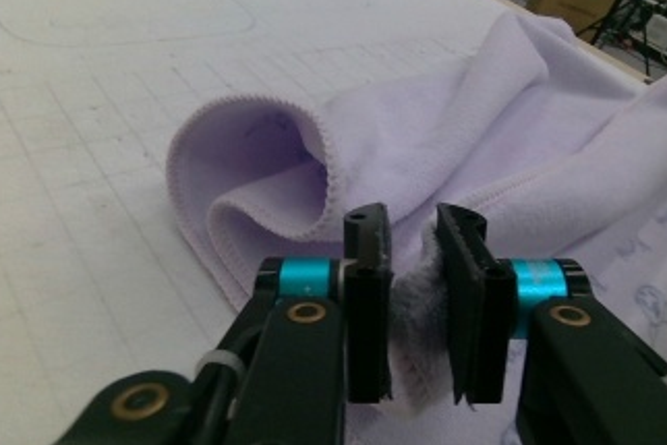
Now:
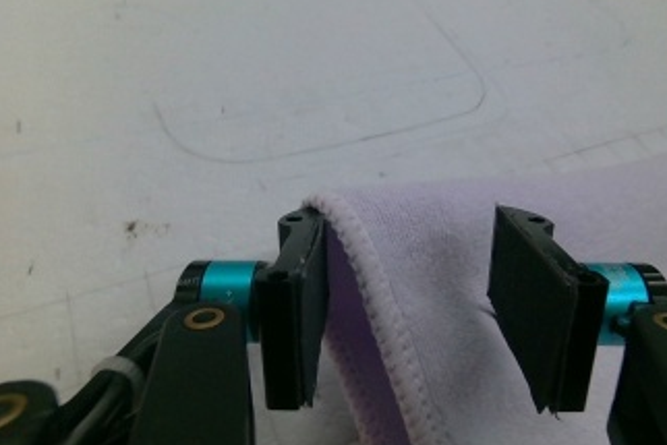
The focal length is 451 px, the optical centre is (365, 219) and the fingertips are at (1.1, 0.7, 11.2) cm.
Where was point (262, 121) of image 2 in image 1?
[82, 29]
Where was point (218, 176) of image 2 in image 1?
[48, 52]
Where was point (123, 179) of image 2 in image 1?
out of view
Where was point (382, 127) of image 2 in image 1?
[174, 35]
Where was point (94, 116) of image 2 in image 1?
out of view
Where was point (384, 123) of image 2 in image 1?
[176, 33]
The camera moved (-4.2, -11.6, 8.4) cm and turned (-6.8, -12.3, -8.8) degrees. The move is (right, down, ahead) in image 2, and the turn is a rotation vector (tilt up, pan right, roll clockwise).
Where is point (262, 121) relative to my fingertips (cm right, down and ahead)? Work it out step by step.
Same point in image 1: (82, 29)
Lens distortion: small
Without the rotation = (82, 29) rotated by (6.8, 12.3, 8.8) degrees = (224, -48)
Disparity in y = -48 − 121 = -169 px
Pixels from centre = -48 − 219 = -267 px
Depth = (focal length × move down − pixels from centre × move ahead) ÷ disparity = (451 × (-11.6) − (-267) × 8.4) ÷ (-169) = (-5231.6 − (-2242.8)) ÷ (-169) = -2988.8 ÷ (-169) = 17.7 cm
Right of the camera = (x − centre x) × depth ÷ focal length = (262 − 365) × 17.7 ÷ 451 = -4.0 cm
Down from the camera = (y − centre y) × depth ÷ focal length = (121 − 219) × 17.7 ÷ 451 = -3.8 cm
From the fingertips = (right, down, depth) − fingertips = (-4.0, -3.8, 17.7) − (1.1, 0.7, 11.2) = (-5.1, -4.5, 6.5) cm
If I closed now, would that point be between the fingertips? no
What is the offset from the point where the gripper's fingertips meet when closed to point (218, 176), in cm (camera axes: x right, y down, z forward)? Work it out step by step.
Same point in image 1: (48, 52)
Lens distortion: small
Without the rotation = (48, 52) rotated by (6.8, 12.3, 8.8) degrees = (193, -27)
Disparity in y = -27 − 176 = -203 px
Pixels from centre = -27 − 219 = -246 px
Depth = (focal length × move down − pixels from centre × move ahead) ÷ disparity = (451 × (-11.6) − (-246) × 8.4) ÷ (-203) = (-5231.6 − (-2066.4)) ÷ (-203) = -3165.2 ÷ (-203) = 15.6 cm
Right of the camera = (x − centre x) × depth ÷ focal length = (218 − 365) × 15.6 ÷ 451 = -5.1 cm
Down from the camera = (y − centre y) × depth ÷ focal length = (176 − 219) × 15.6 ÷ 451 = -1.5 cm
From the fingertips = (right, down, depth) − fingertips = (-5.1, -1.5, 15.6) − (1.1, 0.7, 11.2) = (-6.2, -2.2, 4.4) cm
If I closed now, would that point be between the fingertips? no
